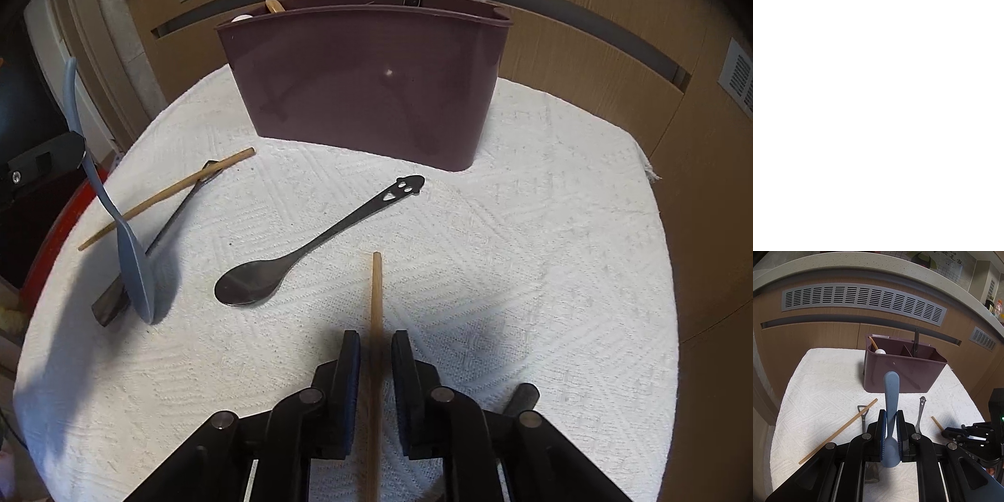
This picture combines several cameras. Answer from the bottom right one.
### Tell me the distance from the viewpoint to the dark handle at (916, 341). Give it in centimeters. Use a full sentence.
Seen from the camera, the dark handle at (916, 341) lies at a depth of 28.0 cm.

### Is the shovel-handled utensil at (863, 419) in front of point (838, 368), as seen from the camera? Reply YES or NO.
YES.

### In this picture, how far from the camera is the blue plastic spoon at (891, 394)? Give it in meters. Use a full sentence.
The blue plastic spoon at (891, 394) appears at a camera distance of 0.100 m.

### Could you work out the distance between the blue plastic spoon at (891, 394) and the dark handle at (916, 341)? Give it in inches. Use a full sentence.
Between the blue plastic spoon at (891, 394) and the dark handle at (916, 341), the distance is 8.8 in.

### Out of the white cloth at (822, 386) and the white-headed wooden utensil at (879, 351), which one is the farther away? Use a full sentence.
In this photo, of the white cloth at (822, 386) and the white-headed wooden utensil at (879, 351), the more distant one is the white cloth.

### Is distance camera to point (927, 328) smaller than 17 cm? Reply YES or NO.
NO.

